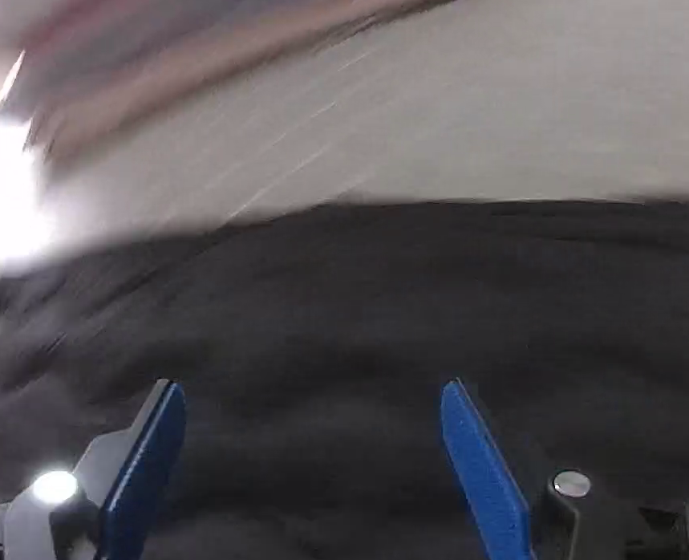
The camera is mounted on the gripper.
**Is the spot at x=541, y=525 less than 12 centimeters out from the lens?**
Yes

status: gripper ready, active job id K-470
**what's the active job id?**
K-470

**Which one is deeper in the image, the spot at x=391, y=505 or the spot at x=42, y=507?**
spot at x=391, y=505

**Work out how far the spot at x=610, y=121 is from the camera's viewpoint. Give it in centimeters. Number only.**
33.8

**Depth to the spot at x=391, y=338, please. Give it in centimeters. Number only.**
26.9

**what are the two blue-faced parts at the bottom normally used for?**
gripping and holding things

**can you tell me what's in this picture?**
a gripper with two blue-padded fingers is over a rumpled black cloth, with a blurry pale surface behind it and a bright glare on the left.

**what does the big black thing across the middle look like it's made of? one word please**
fabric

